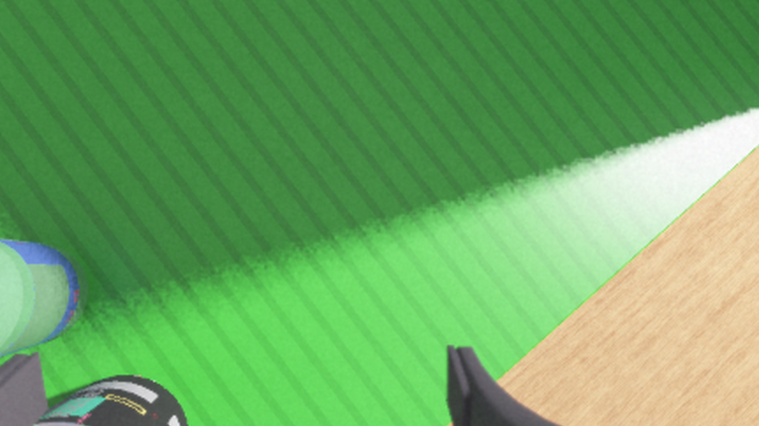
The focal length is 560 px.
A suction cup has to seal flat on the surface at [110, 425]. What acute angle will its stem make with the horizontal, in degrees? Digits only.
0

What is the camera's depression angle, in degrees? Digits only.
78

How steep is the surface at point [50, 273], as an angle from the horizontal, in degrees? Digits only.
90

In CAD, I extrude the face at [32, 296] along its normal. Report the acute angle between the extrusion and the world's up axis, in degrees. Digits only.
90

